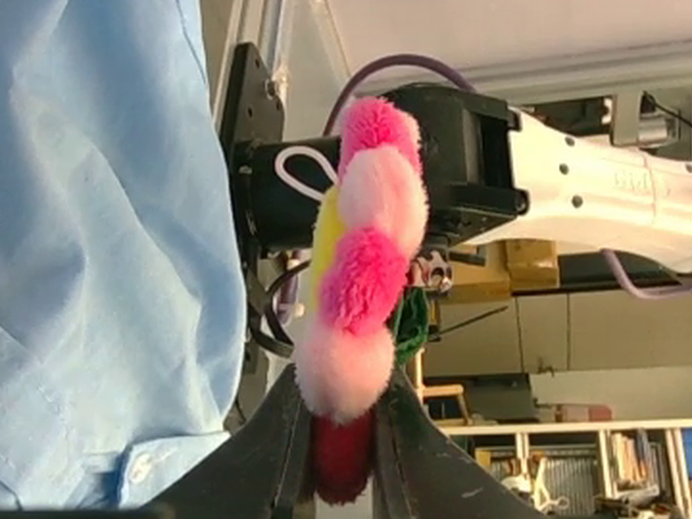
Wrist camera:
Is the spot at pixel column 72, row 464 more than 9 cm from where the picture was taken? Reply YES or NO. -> YES
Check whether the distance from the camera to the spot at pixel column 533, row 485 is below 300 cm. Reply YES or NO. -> NO
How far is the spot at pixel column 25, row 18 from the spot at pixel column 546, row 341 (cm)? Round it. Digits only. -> 432
